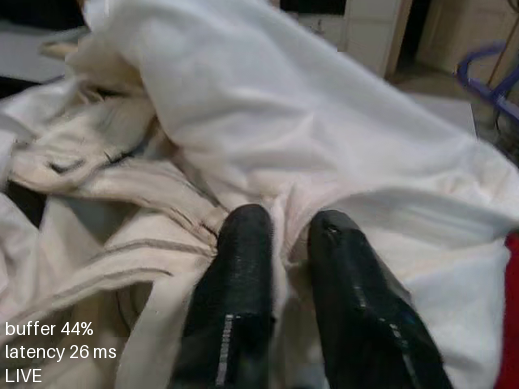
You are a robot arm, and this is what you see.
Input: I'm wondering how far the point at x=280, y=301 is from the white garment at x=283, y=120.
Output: about 9.1 centimetres
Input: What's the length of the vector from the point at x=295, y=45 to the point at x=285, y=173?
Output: about 7.0 centimetres
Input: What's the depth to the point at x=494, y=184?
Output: about 16.8 centimetres
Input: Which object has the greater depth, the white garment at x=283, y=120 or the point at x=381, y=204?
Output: the white garment at x=283, y=120
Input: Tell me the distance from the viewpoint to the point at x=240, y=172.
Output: about 14.7 centimetres
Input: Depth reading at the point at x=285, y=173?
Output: about 14.1 centimetres
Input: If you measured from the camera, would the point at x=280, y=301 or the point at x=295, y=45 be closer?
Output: the point at x=280, y=301
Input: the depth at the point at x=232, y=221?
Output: about 8.2 centimetres
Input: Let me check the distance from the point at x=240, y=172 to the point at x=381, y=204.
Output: about 6.2 centimetres
